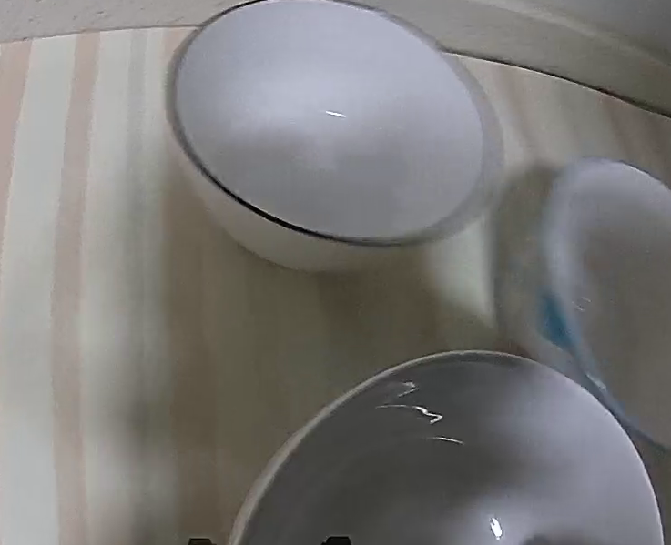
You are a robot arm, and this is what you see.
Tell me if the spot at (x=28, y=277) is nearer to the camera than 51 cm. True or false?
True
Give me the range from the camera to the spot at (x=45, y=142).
24.9 cm
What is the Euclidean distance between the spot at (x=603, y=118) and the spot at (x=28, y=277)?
39.4 cm
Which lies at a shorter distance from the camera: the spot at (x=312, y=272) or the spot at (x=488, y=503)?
The spot at (x=488, y=503)
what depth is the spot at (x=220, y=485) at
20.5 cm
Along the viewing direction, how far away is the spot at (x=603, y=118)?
38.7 cm
